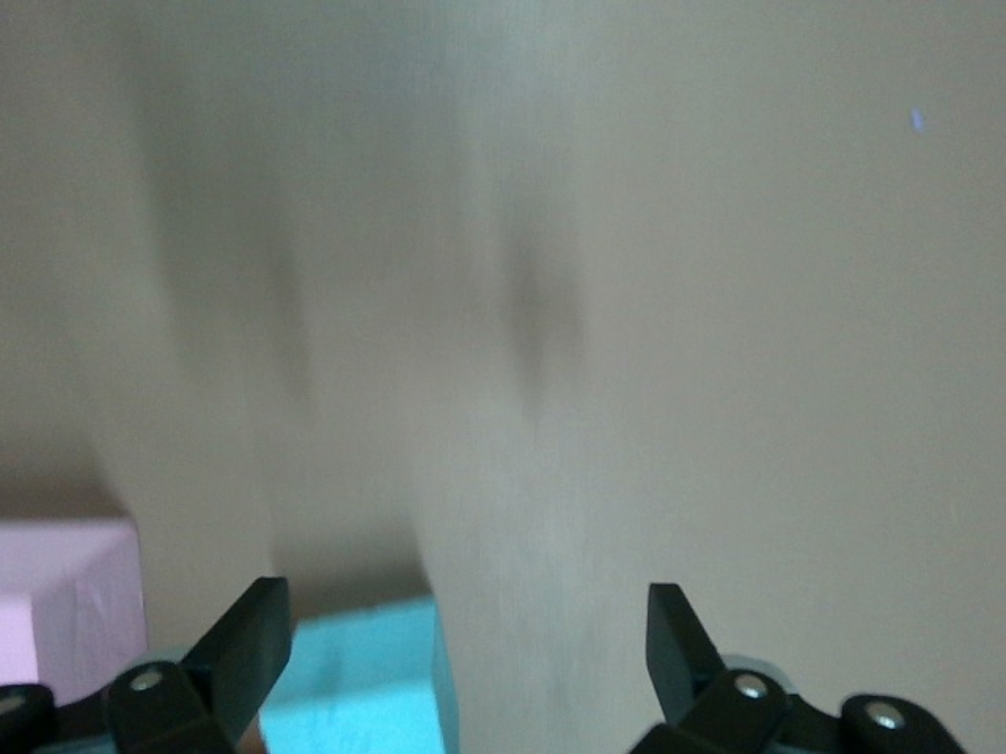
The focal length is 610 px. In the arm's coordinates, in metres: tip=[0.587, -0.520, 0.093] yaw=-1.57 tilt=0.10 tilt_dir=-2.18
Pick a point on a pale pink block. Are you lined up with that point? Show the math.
Pale pink block: at (71, 588)
Where the gripper would land: (465, 494)
Gap right in the image: about -0.139 m
Gap up in the image: about -0.014 m
Image right, in the arm's axes = (cos(yaw), sin(yaw)) = (cos(-1.57), sin(-1.57)) = (0.001, -1.000)
Image up, in the arm's axes = (-sin(yaw), cos(yaw)) = (1.000, 0.001)
Move = gap right * image right + gap up * image up = -0.139 * (0.001, -1.000) + (-0.014) * (1.000, 0.001) = (-0.014, 0.139) m
Goal = tip + move = (0.587, -0.520) + (-0.014, 0.139) = (0.573, -0.381) m
Length of the move = sqrt((-0.014)^2 + 0.139^2) = 0.140 m
Lined up (within 0.02 m)? 0.140 >= 0.02, so no
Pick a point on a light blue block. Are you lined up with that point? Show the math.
Light blue block: at (365, 687)
Where the gripper would land: (465, 494)
Gap right in the image: about -0.037 m
Gap up in the image: about -0.051 m
Image right, in the arm's axes = (cos(yaw), sin(yaw)) = (cos(-1.57), sin(-1.57)) = (0.001, -1.000)
Image up, in the arm's axes = (-sin(yaw), cos(yaw)) = (1.000, 0.001)
Move = gap right * image right + gap up * image up = -0.037 * (0.001, -1.000) + (-0.051) * (1.000, 0.001) = (-0.051, 0.037) m
Goal = tip + move = (0.587, -0.520) + (-0.051, 0.037) = (0.536, -0.483) m
Length of the move = sqrt((-0.051)^2 + 0.037^2) = 0.063 m
Lined up (within 0.02 m)? 0.063 >= 0.02, so no
